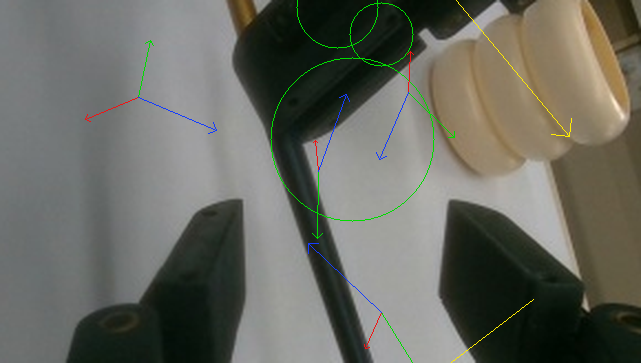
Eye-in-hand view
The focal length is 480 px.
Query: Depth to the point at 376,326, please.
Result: Roughly 0.227 meters from the viewpoint.
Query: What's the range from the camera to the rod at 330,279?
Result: 0.116 meters from the camera.
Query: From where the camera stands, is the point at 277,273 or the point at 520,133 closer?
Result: The point at 277,273, I think.
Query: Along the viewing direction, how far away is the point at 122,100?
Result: It's 0.161 meters away.
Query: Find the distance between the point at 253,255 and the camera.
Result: Maybe 0.184 meters.
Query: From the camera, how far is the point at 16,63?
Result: It's 0.138 meters away.
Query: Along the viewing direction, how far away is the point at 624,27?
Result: Looks like 1.344 meters.
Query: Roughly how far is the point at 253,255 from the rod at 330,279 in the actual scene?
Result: Looks like 0.074 meters.
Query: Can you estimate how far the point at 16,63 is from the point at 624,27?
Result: The distance is about 1.556 meters.
